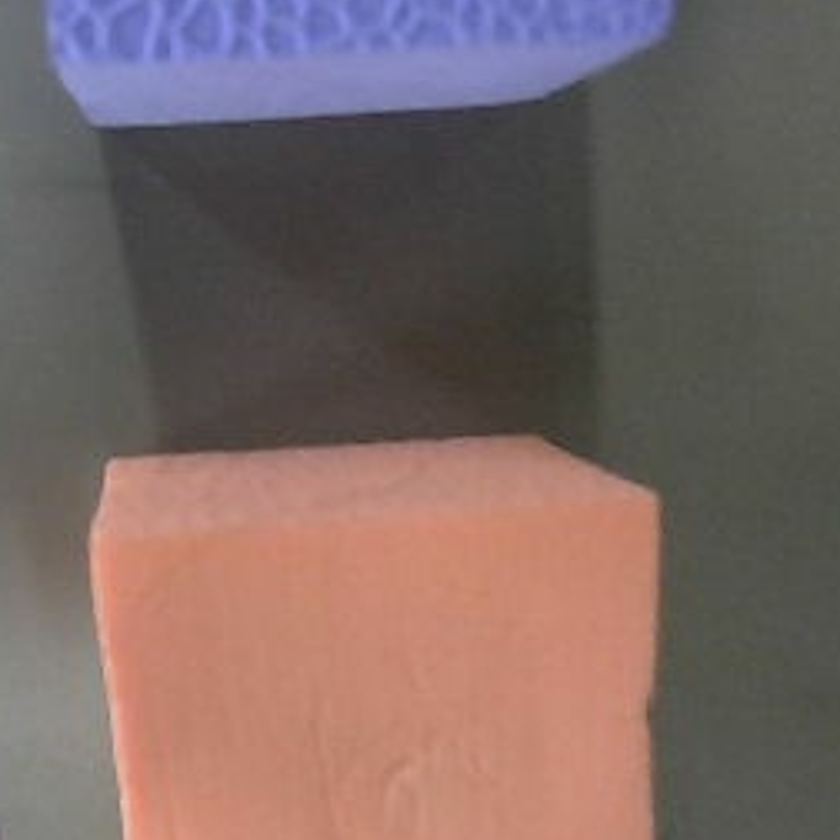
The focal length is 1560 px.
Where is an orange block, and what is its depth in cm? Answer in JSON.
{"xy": [378, 655], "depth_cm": 15.8}
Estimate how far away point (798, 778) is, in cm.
23.1
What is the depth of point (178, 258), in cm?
20.9
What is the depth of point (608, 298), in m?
0.216
